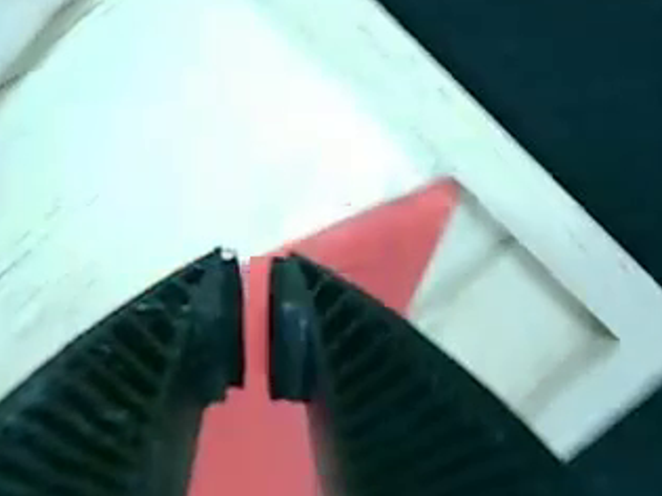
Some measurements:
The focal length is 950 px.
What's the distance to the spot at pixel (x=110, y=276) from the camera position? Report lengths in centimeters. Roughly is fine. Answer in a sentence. I'd say 16 cm.
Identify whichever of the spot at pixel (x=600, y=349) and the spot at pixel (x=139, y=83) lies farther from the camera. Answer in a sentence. The spot at pixel (x=600, y=349) sits farther back.
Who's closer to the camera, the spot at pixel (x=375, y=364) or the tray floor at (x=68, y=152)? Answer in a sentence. The spot at pixel (x=375, y=364) is closer to the camera.
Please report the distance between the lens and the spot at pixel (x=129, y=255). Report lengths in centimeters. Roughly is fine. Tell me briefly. Roughly 16 cm from the viewpoint.
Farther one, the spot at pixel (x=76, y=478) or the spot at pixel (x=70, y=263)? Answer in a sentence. The spot at pixel (x=70, y=263) is the more distant one.
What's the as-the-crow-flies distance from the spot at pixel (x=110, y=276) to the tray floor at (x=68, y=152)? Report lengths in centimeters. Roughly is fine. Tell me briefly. About 2 cm, straight-line.
